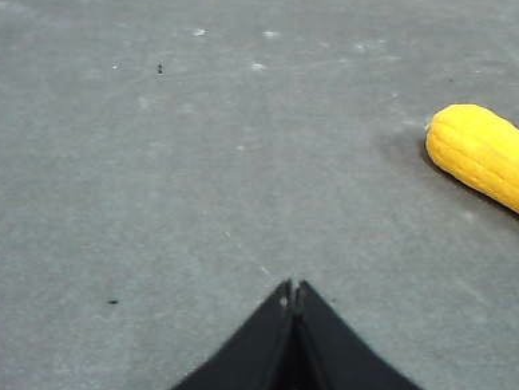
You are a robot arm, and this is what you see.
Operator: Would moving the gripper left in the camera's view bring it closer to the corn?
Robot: no
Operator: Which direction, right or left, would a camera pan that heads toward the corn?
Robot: right
